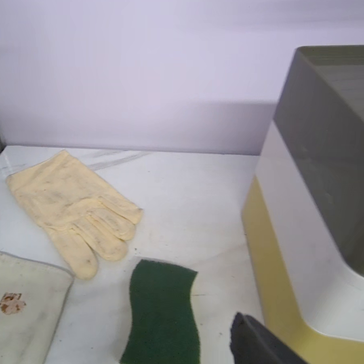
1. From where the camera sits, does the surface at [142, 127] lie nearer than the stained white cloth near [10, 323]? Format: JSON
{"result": false}
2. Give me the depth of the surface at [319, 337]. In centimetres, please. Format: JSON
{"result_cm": 26.4}
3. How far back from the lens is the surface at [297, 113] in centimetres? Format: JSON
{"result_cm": 29.3}
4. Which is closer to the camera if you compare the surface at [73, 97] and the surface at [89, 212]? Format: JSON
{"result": "surface at [89, 212]"}
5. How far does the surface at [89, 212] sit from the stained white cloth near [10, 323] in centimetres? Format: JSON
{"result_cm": 17.3}
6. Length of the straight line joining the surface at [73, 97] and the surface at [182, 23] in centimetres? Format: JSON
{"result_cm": 22.7}
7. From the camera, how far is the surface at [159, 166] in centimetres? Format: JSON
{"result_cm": 50.7}
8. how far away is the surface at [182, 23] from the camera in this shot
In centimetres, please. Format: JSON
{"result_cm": 44.0}
